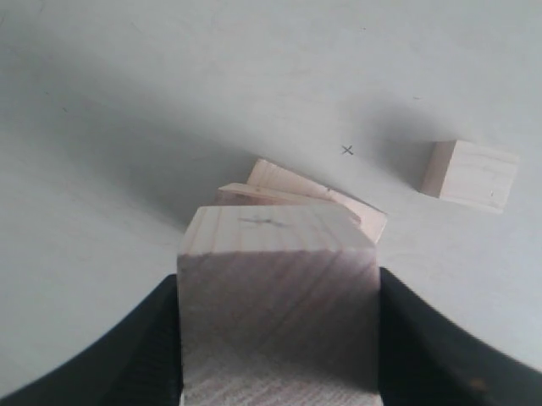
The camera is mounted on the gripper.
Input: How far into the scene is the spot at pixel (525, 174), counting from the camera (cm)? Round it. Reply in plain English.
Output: Around 30 cm.
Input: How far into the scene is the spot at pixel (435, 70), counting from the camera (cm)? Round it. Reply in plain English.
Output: Around 30 cm.
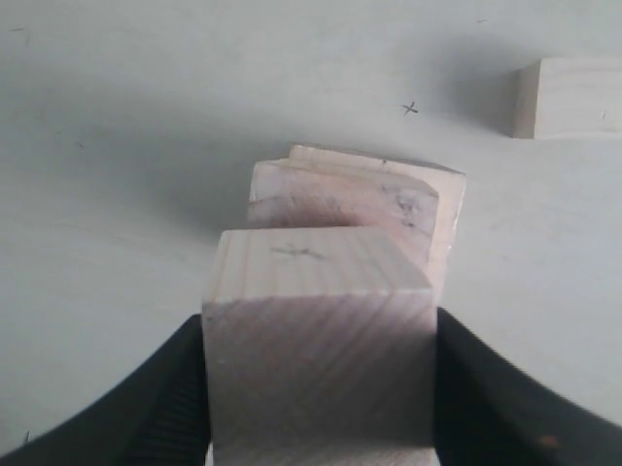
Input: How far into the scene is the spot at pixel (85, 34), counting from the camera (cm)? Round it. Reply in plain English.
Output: Around 31 cm.
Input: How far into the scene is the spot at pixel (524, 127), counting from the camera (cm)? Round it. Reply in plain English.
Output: Around 25 cm.
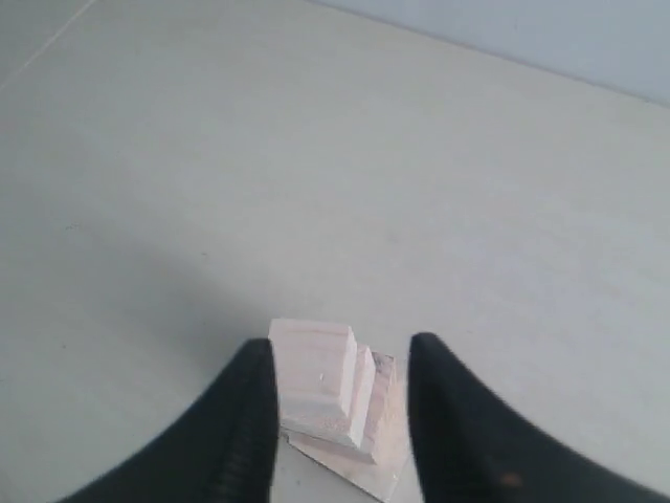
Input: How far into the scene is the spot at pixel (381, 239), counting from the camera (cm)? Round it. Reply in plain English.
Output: Around 54 cm.
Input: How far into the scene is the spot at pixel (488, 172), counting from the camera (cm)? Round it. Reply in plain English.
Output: Around 56 cm.
